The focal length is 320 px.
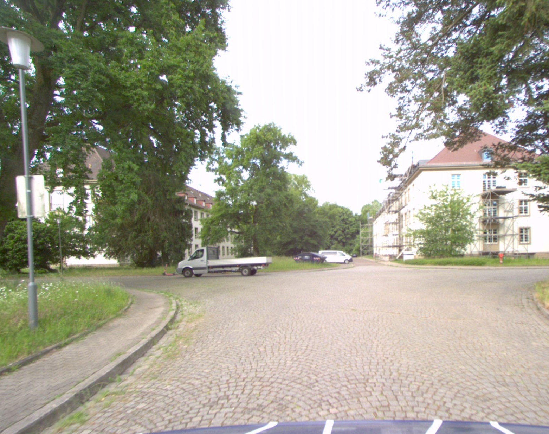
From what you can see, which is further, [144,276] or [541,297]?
[144,276]

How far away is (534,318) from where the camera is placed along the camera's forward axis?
6.90 m

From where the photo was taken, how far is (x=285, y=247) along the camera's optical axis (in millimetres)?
64666

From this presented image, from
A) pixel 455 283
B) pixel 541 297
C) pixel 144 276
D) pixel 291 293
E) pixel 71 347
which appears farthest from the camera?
pixel 144 276

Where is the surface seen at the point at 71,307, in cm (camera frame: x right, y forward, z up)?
(-471, 833, -219)

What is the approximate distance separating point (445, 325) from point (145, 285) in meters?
19.0

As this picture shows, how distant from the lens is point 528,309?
26.0 ft

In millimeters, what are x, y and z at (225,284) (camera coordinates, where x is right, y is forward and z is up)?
(-2673, 18776, -3925)

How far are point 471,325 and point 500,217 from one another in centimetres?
3468

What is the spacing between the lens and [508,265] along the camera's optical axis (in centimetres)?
2477

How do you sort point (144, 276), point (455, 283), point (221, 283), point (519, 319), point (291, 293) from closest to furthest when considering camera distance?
point (519, 319)
point (291, 293)
point (455, 283)
point (221, 283)
point (144, 276)

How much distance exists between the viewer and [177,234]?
36.5m

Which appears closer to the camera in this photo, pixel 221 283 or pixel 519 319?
pixel 519 319

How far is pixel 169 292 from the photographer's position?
53.9 feet

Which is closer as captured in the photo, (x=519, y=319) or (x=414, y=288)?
(x=519, y=319)

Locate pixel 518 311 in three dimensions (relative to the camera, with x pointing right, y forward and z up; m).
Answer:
(6.92, 7.81, -2.62)

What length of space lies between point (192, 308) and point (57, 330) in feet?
15.8

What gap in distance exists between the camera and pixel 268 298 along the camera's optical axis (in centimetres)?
1198

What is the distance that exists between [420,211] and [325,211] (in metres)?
44.4

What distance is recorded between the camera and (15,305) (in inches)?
304

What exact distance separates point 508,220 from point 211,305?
39.7 meters

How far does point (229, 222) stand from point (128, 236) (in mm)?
16337

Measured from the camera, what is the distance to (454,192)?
37702mm
